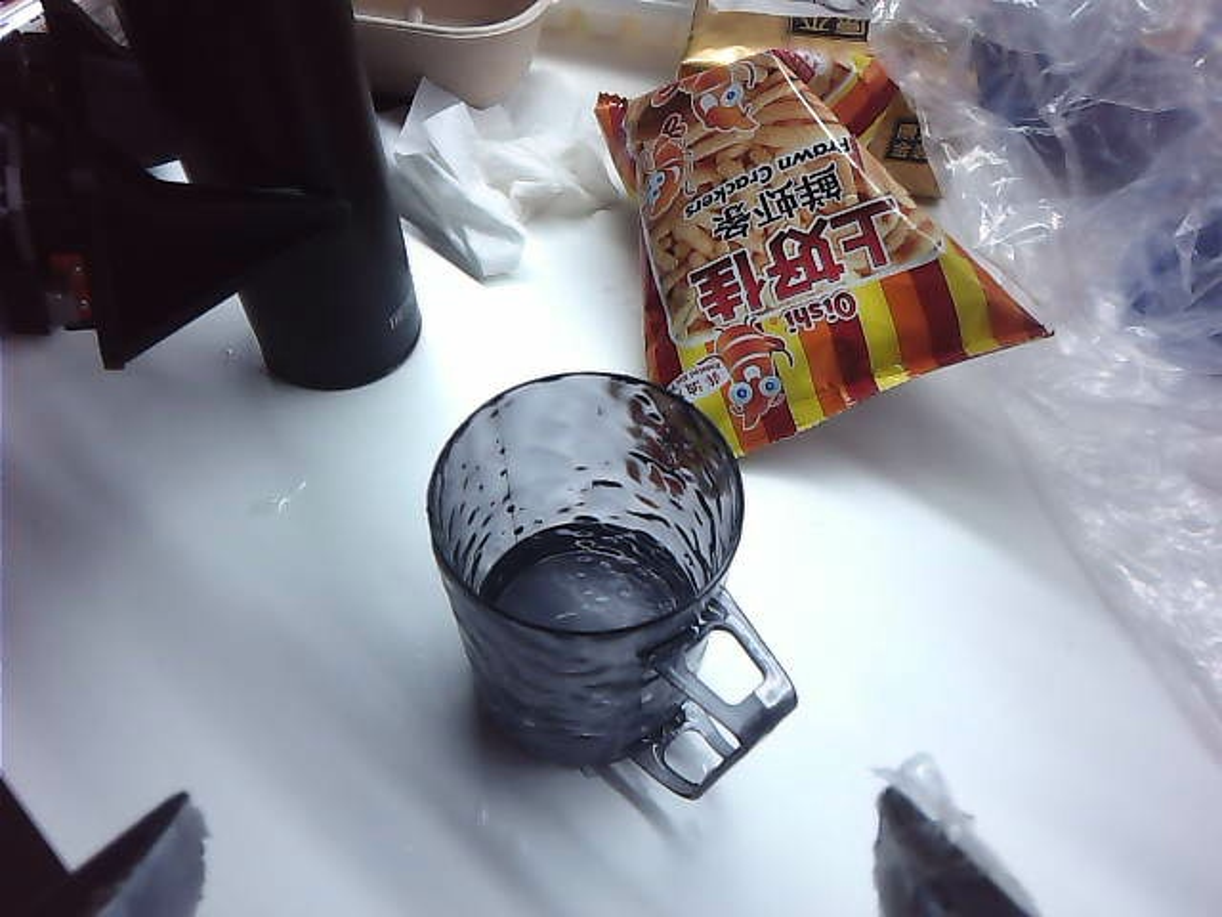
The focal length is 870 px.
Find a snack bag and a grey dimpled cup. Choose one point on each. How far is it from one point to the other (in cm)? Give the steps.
Snack bag: at (804, 287), depth ≈ 31.9 cm
Grey dimpled cup: at (587, 491), depth ≈ 27.2 cm
Gap across the image ≈ 10.7 cm
Depth gap = 31.9 - 27.2 = 4.7 cm
Distance = √(gap across the image² + depth gap²) = √(10.7² + 4.7²) = 11.7 cm
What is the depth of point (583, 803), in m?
0.261
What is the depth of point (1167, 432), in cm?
34.1
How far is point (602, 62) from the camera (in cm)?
49.7
